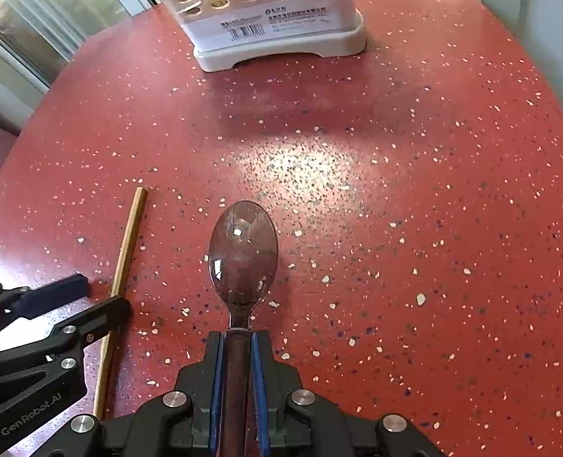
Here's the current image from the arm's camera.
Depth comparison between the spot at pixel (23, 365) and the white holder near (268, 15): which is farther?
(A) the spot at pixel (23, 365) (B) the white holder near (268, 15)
B
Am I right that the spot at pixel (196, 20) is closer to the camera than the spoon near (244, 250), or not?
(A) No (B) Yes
A
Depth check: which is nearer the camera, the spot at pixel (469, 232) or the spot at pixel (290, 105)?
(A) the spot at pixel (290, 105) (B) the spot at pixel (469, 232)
B
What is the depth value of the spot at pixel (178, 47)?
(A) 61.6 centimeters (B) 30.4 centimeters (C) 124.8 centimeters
B
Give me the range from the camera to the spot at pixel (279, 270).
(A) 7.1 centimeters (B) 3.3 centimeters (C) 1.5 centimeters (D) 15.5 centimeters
D
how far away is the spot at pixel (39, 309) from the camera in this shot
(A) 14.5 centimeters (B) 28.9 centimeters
A
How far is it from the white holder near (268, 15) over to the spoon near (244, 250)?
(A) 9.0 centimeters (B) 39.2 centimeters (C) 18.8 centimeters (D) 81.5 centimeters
C
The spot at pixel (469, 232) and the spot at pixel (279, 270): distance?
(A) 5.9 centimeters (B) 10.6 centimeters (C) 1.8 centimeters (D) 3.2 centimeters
B
